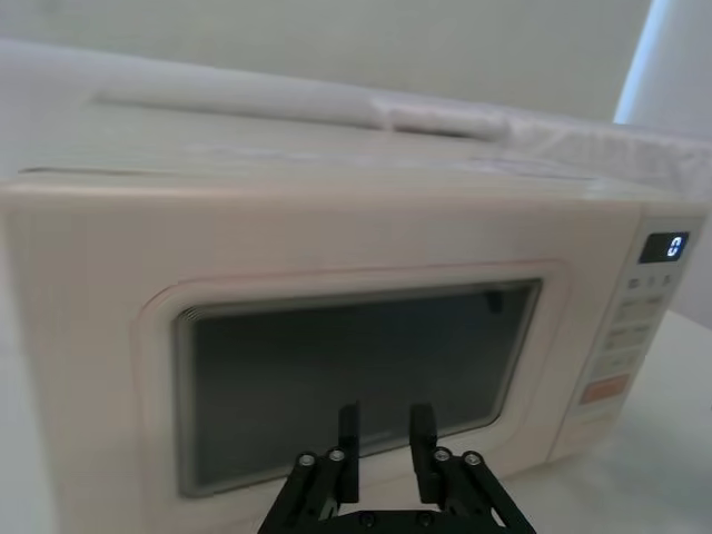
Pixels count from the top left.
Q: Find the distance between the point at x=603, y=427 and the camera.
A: Roughly 15.7 inches from the viewpoint.
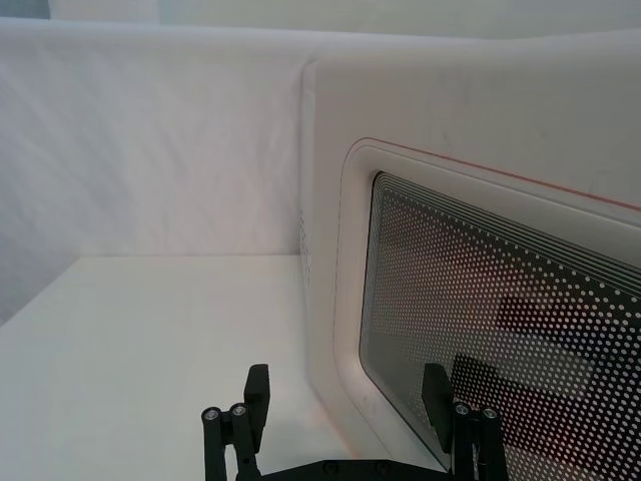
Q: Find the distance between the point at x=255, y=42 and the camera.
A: Roughly 18.4 inches from the viewpoint.
